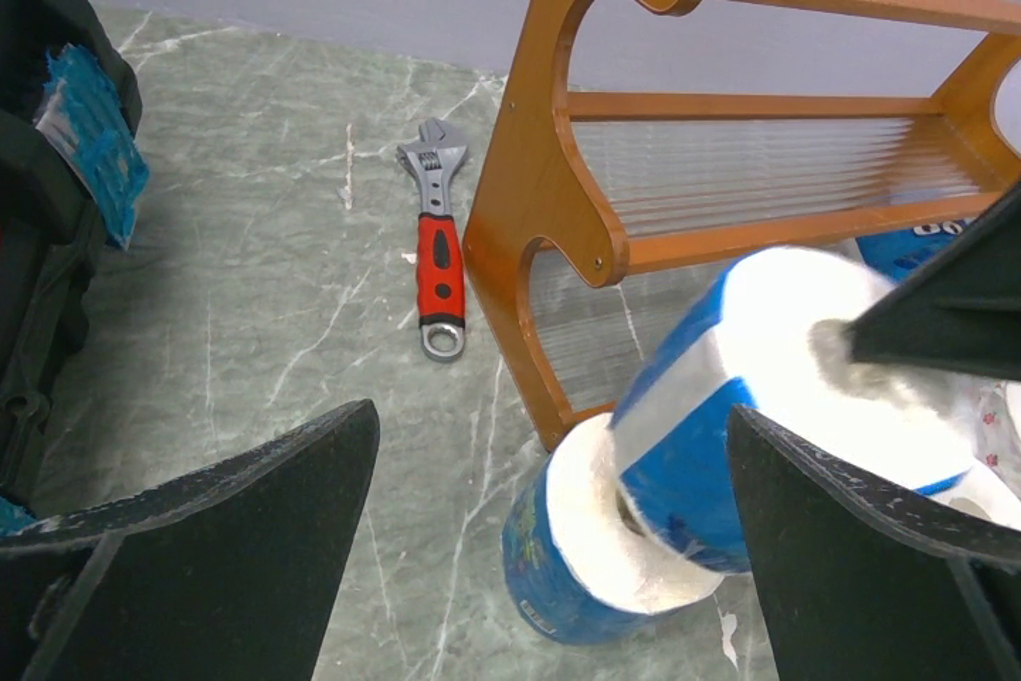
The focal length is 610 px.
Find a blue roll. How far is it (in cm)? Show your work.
Pixel: (594, 580)
Edge pixels: (537, 476), (642, 626)
Size in pixels = √((642 − 537)² + (626 − 476)²) = 183 px
True size ≈ 9.1 cm
Distance = focal length × true size ÷ size in pixels = 610 × 9.1 ÷ 183 = 30.3 cm
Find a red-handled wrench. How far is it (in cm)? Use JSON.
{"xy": [431, 156], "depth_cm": 53.9}
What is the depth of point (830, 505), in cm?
9.3
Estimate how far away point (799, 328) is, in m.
0.222
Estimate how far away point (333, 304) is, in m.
0.442
